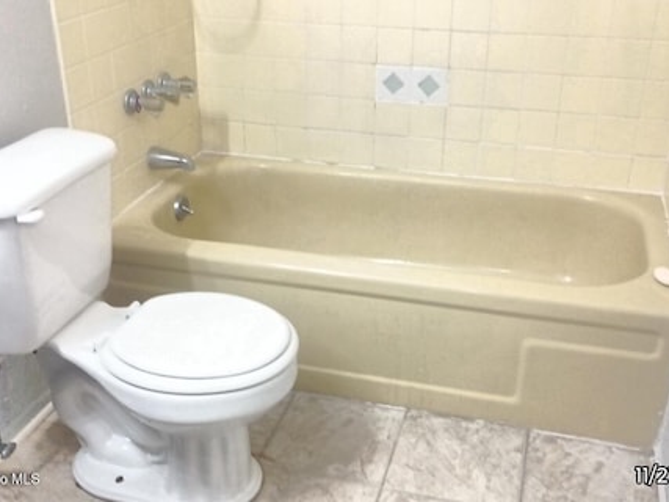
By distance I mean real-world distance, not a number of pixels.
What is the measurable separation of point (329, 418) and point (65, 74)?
3.60 ft

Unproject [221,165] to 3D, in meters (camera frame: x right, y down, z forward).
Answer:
(-0.37, -0.28, 2.71)

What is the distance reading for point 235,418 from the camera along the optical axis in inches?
64.7

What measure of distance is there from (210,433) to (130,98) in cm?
103

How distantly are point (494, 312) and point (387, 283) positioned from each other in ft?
0.88

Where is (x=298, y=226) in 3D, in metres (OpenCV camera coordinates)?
(-0.12, -0.08, 2.74)

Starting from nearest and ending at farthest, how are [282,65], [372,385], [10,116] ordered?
[10,116], [372,385], [282,65]

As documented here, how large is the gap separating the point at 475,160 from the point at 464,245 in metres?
0.27

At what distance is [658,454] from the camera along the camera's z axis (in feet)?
6.58

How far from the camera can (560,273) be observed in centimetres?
258

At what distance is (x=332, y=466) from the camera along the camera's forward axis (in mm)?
2004

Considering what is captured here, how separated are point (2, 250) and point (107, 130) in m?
0.73

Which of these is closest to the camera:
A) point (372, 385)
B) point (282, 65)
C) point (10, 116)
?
point (10, 116)

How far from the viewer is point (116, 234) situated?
2.24 m

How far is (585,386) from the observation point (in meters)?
2.03

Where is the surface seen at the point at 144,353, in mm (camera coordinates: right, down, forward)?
(-384, 208, 1668)

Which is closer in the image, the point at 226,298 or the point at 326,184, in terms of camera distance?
the point at 226,298

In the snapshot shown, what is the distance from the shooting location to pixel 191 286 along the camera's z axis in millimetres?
2205

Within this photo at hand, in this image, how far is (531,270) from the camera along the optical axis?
103 inches

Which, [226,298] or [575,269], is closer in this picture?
[226,298]

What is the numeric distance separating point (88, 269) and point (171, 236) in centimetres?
43

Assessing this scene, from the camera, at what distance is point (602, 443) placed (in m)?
2.08

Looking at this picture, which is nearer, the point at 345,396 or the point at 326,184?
the point at 345,396
